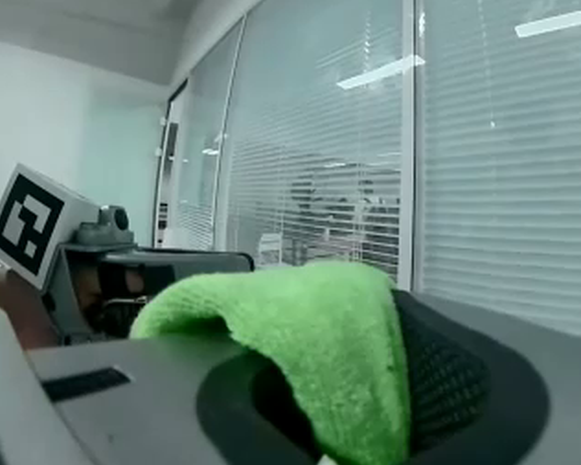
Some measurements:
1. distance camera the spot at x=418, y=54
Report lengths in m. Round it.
0.48
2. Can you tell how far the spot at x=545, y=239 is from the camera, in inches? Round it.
13
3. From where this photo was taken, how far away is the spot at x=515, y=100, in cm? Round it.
33
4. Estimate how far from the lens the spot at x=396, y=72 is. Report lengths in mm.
541
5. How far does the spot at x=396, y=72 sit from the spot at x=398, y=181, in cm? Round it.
27
